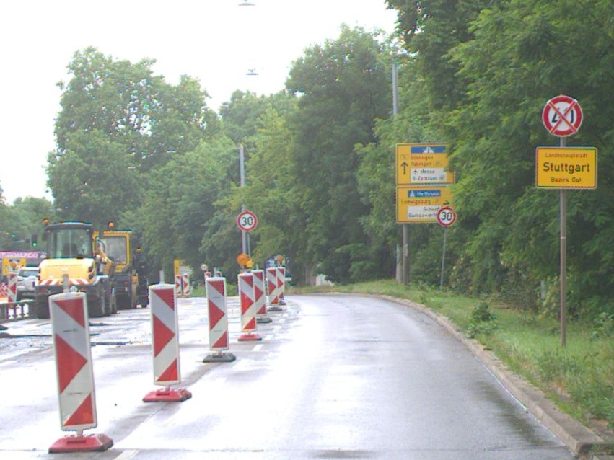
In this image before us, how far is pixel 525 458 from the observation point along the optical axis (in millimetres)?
18648

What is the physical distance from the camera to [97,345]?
65.1 feet

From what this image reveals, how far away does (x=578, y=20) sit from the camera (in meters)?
47.9

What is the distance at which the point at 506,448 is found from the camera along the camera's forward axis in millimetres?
19450

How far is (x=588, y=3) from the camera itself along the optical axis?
48.2 meters
